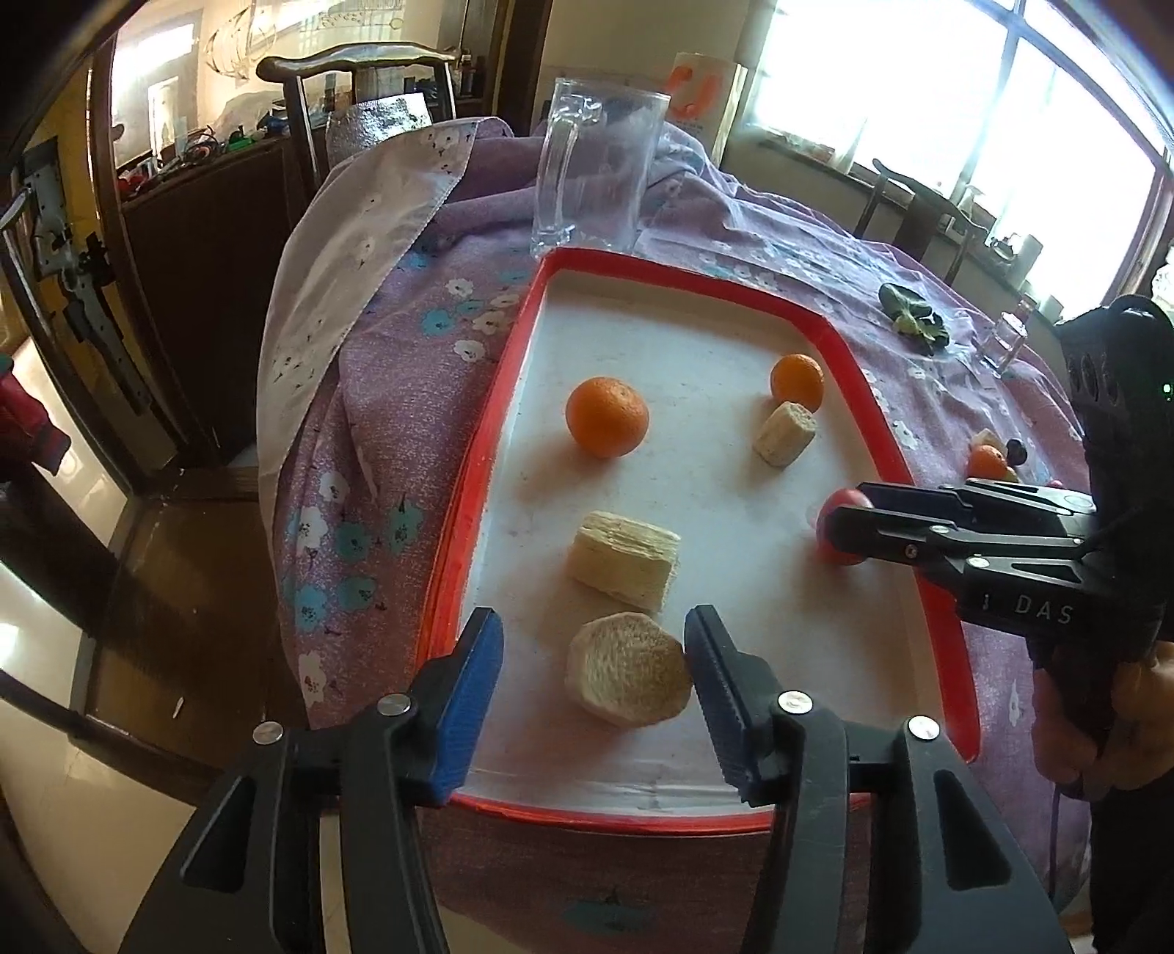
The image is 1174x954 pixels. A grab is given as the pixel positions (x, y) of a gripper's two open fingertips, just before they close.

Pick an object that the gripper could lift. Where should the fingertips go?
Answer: [[743, 420], [815, 472]]

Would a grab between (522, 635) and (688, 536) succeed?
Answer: No

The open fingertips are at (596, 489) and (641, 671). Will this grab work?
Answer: No

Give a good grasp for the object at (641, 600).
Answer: [[524, 532], [710, 611]]

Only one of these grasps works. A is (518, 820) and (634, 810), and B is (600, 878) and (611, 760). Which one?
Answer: B

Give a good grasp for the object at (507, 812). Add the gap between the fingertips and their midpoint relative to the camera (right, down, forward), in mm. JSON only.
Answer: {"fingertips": [[602, 862], [612, 777]], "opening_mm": 28, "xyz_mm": [4, 93, 109]}

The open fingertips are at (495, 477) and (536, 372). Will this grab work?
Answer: No

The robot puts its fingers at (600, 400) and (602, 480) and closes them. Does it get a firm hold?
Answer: Yes

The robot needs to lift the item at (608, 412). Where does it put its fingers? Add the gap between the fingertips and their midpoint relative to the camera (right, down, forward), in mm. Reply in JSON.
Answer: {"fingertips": [[536, 434], [662, 462]], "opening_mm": 55, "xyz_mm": [2, -23, 191]}

